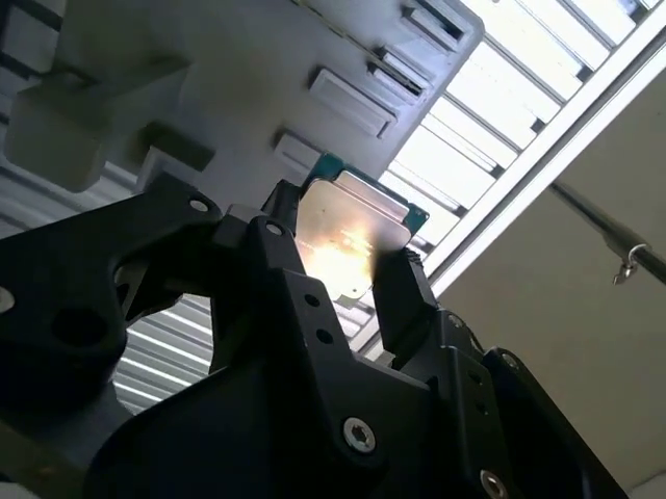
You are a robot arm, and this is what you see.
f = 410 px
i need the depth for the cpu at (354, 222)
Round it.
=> 0.14 m
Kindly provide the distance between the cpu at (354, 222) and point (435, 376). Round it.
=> 0.06 m
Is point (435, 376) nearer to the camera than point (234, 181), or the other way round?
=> Point (435, 376)
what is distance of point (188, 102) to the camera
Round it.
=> 0.27 m
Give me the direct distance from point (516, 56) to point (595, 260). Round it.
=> 1.28 m
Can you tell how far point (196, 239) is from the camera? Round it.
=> 0.10 m
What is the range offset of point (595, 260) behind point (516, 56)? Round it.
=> 1.04 m
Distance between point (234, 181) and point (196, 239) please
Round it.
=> 0.20 m
